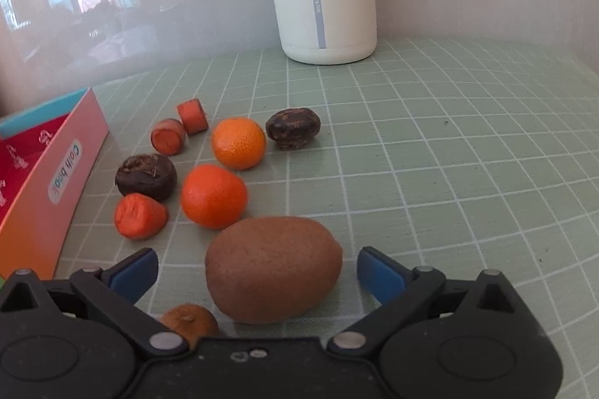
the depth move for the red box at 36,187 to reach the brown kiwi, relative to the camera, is closer
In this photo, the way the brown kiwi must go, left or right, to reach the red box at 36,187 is left.
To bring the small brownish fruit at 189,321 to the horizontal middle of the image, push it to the right.
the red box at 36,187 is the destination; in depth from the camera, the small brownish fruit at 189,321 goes farther
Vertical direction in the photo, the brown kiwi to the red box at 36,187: up.
